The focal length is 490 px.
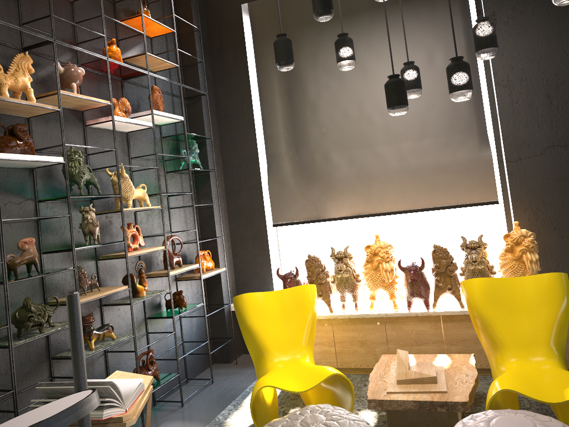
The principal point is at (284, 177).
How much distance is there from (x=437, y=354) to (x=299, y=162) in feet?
7.40

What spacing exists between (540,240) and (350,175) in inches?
68.4

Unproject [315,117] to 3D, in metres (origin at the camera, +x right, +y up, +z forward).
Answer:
(0.31, 0.61, 4.94)

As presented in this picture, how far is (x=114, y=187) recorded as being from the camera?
3706mm

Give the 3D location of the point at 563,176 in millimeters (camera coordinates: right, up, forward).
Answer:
(2270, 11, 4003)

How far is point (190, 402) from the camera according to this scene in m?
4.03

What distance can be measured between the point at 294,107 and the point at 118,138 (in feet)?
5.93

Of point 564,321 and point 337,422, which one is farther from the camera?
point 564,321

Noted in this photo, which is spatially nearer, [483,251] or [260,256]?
[483,251]

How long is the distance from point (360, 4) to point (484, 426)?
12.5 feet

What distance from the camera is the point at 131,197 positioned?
3.75 metres

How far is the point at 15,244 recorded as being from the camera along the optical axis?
3.01 meters

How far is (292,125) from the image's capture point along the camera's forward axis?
5.05 metres

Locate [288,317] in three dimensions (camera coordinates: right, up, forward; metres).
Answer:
(0.03, -1.05, 3.69)

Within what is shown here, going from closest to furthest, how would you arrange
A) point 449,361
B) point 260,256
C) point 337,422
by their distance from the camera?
1. point 337,422
2. point 449,361
3. point 260,256

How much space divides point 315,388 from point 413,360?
2.44ft

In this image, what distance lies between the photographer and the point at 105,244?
11.0 feet

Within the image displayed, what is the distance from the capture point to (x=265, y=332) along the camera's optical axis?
361cm

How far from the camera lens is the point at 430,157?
4.57 metres

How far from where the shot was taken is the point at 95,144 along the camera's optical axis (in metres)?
3.78

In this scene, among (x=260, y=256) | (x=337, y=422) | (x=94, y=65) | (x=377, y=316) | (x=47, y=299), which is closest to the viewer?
(x=337, y=422)

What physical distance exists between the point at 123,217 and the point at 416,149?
106 inches

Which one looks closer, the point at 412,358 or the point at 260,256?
the point at 412,358
